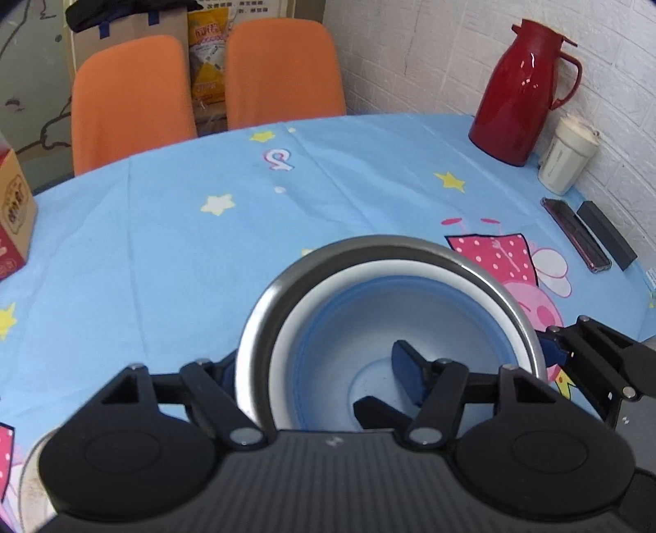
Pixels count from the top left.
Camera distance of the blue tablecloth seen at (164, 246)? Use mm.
264 millimeters
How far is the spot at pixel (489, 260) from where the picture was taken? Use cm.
31.2 centimeters
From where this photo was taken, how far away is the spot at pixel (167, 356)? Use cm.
19.9 centimeters
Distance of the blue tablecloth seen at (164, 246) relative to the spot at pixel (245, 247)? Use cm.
8.4 centimeters
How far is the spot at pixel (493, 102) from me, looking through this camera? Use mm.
449 millimeters
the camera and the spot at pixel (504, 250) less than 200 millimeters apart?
no
